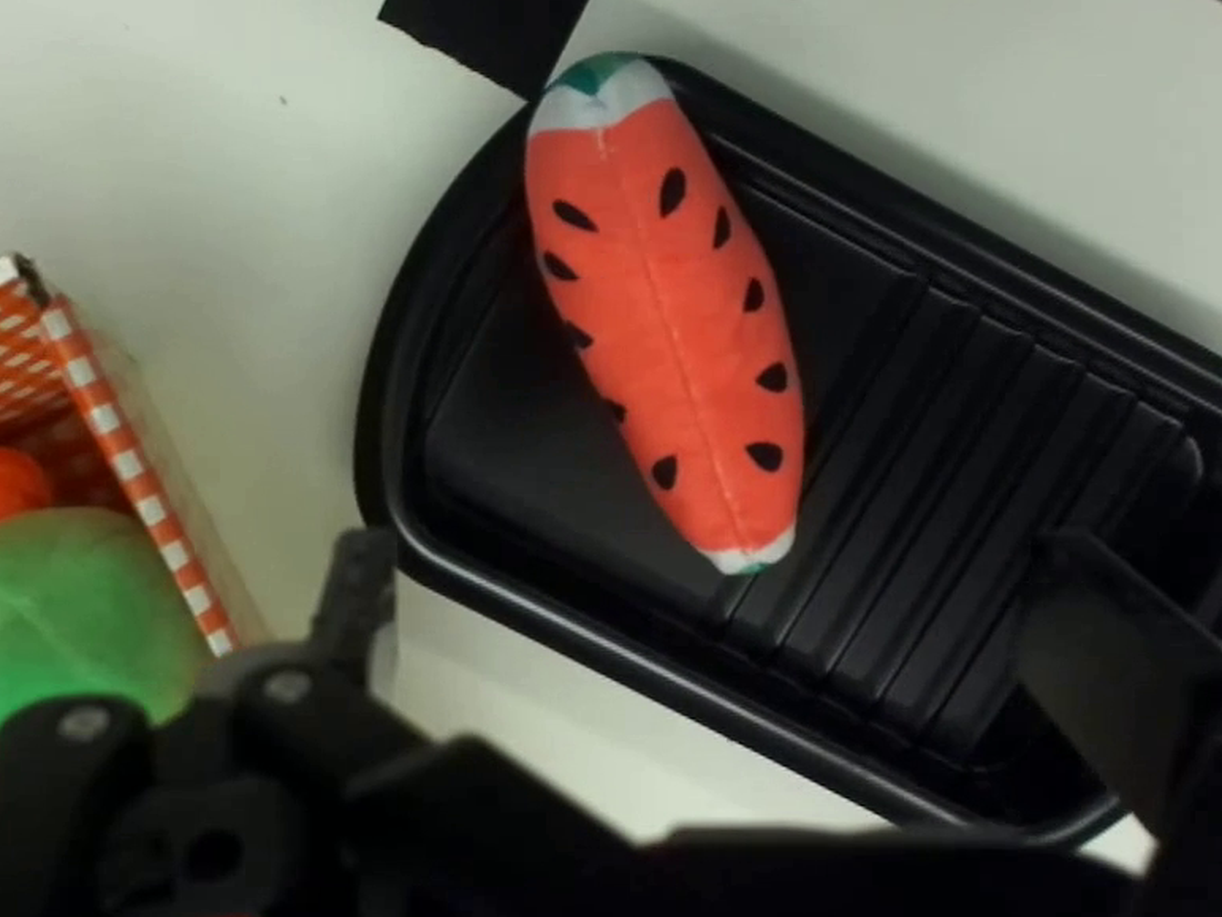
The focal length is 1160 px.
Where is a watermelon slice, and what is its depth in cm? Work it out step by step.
Location: (671, 323)
Edge pixels: (558, 78), (791, 544)
Apparent span = √((791 - 558)² + (544 - 78)²) = 521 px
Real span ≈ 13.0 cm
Depth = focal length × real span / apparent span = 1160 × 13.0 / 521 = 28.9 cm
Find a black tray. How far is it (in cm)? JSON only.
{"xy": [934, 436], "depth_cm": 33.2}
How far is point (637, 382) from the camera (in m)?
0.289
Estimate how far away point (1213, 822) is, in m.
0.089
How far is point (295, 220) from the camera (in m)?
0.329
